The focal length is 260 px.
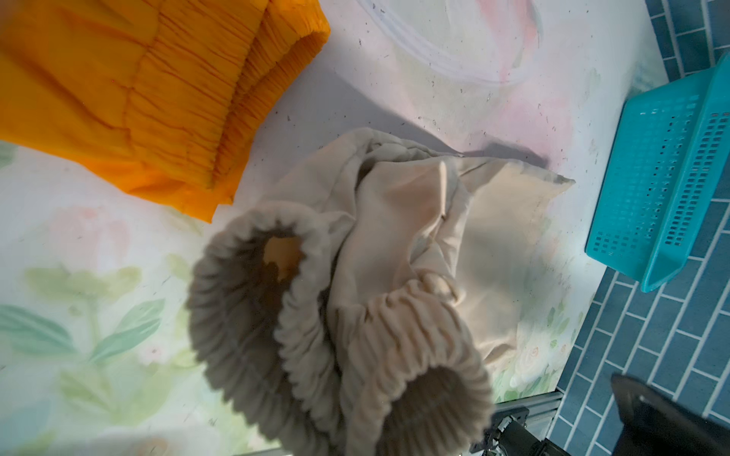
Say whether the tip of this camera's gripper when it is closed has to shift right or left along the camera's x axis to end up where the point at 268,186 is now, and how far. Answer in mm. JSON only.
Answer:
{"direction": "left", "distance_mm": 71}

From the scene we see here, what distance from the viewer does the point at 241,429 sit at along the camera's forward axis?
257mm

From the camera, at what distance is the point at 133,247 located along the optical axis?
17.6cm

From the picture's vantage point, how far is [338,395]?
0.094 m

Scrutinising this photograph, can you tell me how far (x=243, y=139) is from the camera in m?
0.172

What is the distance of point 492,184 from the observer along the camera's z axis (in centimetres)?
33.4

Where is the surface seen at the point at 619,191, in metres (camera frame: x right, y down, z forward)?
(0.513, -0.100, 0.499)

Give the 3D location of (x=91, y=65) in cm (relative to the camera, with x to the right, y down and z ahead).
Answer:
(-11.8, -7.6, 11.4)

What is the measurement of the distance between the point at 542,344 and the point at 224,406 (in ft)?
2.207

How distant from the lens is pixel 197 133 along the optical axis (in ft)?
0.461

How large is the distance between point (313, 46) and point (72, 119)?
14.3 cm

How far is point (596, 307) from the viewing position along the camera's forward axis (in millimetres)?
715

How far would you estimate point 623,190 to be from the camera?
49.2 centimetres

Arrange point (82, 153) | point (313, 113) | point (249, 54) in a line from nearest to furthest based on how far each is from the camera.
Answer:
point (82, 153)
point (249, 54)
point (313, 113)

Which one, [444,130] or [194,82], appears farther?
[444,130]

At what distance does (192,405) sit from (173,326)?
7.6 centimetres

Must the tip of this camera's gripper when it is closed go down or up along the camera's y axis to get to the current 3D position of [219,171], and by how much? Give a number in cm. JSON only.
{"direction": "up", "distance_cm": 9.6}

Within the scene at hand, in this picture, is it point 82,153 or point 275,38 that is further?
point 275,38

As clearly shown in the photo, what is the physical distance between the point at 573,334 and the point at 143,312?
904 millimetres

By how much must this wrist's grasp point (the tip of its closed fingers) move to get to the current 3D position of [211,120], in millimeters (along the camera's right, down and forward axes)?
(-80, -116, 48)

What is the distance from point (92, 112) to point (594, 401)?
105.6 centimetres

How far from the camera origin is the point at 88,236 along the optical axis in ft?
0.536

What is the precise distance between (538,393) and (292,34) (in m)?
0.887

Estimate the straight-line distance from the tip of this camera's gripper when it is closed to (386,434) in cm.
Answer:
1.9

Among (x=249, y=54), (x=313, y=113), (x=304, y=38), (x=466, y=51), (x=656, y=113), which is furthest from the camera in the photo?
(x=656, y=113)

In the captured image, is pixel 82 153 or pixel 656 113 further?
pixel 656 113

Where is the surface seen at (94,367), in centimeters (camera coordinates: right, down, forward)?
(-18.8, 8.1, 18.3)
